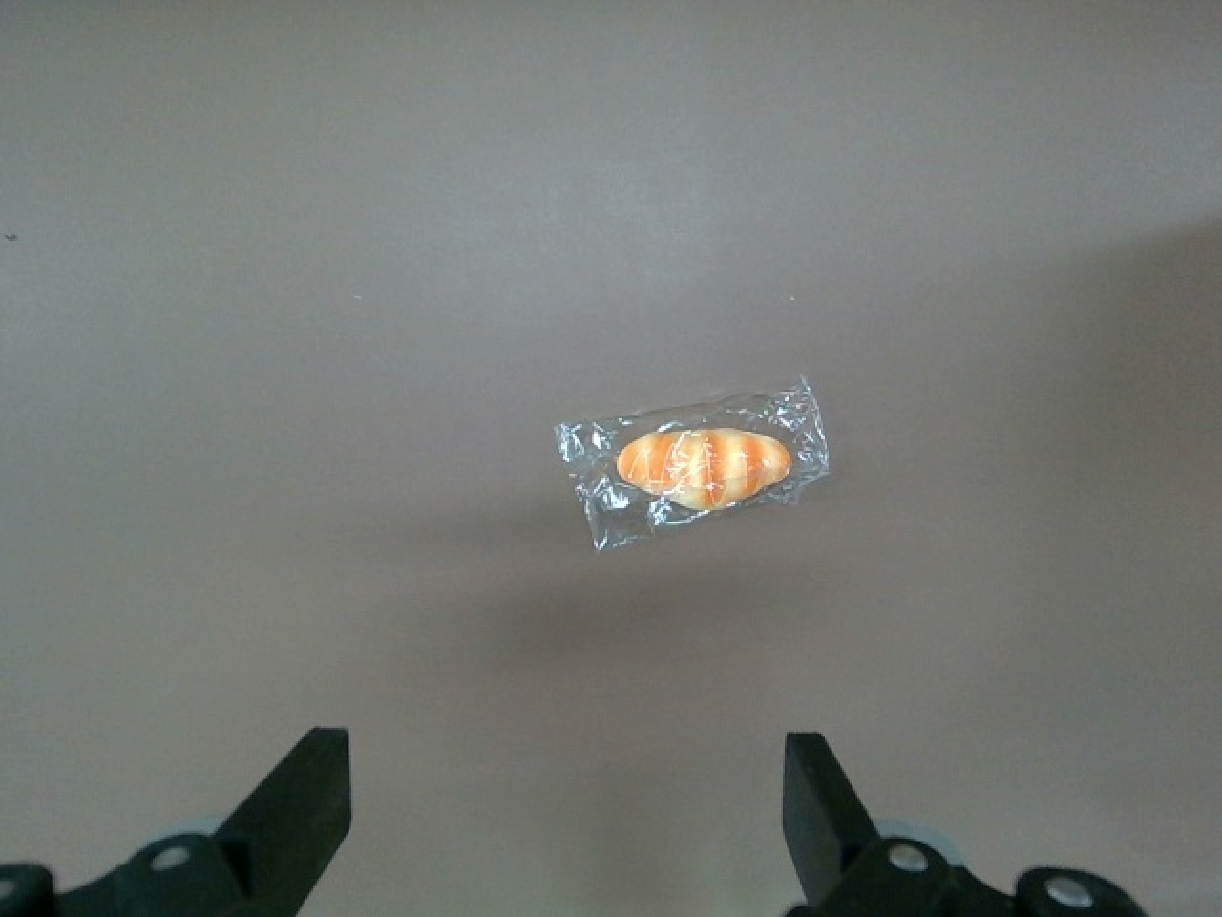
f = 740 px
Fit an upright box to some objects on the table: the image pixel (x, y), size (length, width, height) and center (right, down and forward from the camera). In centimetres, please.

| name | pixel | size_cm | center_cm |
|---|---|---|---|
| plastic wrapped bread roll | [640, 476] | [20.4, 10.0, 3.0] | [6.8, 0.7, 57.4] |

